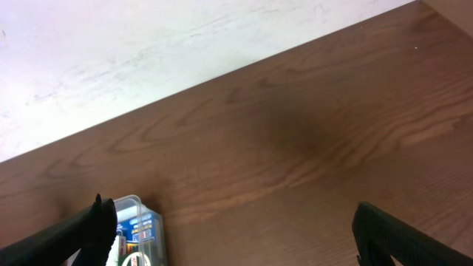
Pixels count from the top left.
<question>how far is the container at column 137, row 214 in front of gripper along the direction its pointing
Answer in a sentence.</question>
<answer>The remaining forward travel before the fingers are even with the container at column 137, row 214 is 251 mm.</answer>
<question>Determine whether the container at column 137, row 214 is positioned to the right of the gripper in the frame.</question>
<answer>no</answer>
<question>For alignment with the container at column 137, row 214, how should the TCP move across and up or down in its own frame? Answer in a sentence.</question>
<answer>The in-plane displacement from the gripper axis to the container at column 137, row 214 amounts to 174 mm to the left and 238 mm down.</answer>
